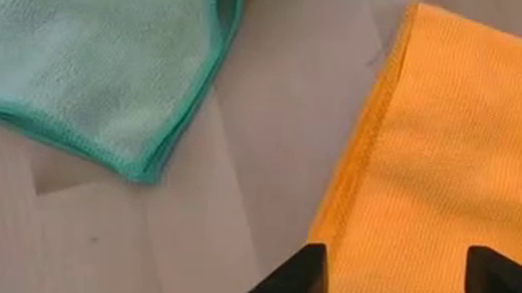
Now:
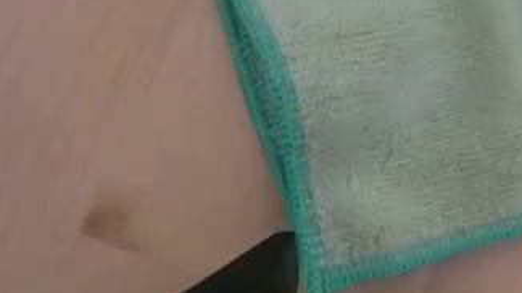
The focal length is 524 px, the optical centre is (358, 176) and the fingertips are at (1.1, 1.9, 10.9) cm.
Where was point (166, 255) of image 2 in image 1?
[85, 180]
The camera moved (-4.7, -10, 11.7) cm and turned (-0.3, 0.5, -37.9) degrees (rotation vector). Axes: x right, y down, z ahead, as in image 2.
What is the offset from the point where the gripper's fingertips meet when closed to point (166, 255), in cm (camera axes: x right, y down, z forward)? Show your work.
Same point in image 1: (85, 180)
Lens distortion: small
Corrected for the turn = (85, 180) rotated by (0.3, -0.5, 37.9) degrees = (136, 7)
Disparity in y = 7 - 255 = -248 px
Pixels from centre = 7 - 176 = -169 px
Depth = (focal length * move down - pixels from centre * move ahead) / disparity = (524 * (-10) - (-169) * 11.7) / (-248) = (-5240 - (-1977.3)) / (-248) = -3262.7 / (-248) = 13.2 cm
Right of the camera = (x - centre x) * depth / focal length = (166 - 358) * 13.2 / 524 = -4.8 cm
Down from the camera = (y - centre y) * depth / focal length = (255 - 176) * 13.2 / 524 = 2.0 cm
Offset = (right, down, depth) - fingertips = (-4.8, 2.0, 13.2) - (1.1, 1.9, 10.9) = (-5.9, 0.1, 2.3) cm
Between the fingers? no
